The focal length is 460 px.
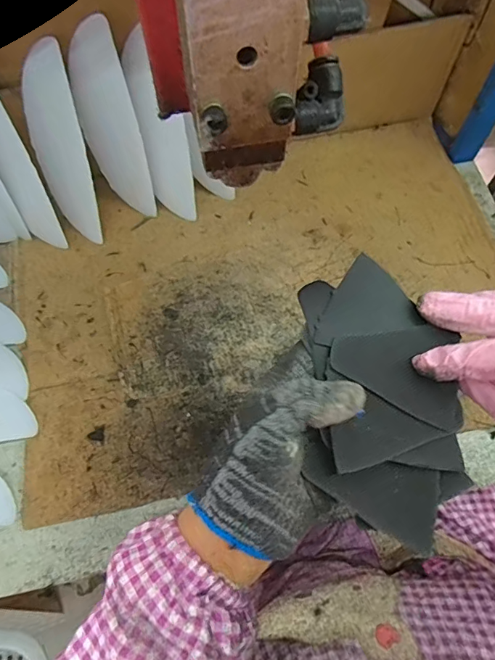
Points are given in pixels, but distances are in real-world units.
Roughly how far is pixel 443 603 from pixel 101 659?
0.785 feet

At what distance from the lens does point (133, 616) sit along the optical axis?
0.234m

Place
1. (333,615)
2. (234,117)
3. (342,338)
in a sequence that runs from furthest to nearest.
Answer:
1. (333,615)
2. (342,338)
3. (234,117)

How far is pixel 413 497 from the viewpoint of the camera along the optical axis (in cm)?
24.4

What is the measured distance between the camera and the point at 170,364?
0.460 m

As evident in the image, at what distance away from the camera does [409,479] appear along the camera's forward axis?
0.248 meters

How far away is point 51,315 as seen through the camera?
49.6cm

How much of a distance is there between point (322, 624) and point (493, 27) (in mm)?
573

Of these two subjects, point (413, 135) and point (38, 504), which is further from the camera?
point (413, 135)

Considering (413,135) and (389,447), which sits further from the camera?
(413,135)

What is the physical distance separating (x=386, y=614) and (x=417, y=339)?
0.204m

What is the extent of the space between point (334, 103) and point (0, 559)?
0.455 meters

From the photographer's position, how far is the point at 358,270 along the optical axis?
282 millimetres

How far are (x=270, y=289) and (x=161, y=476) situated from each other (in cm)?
21.7

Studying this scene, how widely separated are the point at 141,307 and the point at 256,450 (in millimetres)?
293

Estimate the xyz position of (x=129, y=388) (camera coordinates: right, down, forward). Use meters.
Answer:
(-0.117, 0.058, 0.453)

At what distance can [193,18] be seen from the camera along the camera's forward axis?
125 millimetres

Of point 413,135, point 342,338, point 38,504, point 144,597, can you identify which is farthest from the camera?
point 413,135

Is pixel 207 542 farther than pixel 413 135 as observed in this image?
No

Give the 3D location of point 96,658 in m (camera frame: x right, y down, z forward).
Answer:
(-0.080, 0.176, 0.245)

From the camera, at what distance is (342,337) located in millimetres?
272

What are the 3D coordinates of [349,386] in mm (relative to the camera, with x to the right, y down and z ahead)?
(52, 29, 235)

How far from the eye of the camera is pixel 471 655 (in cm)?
29.6
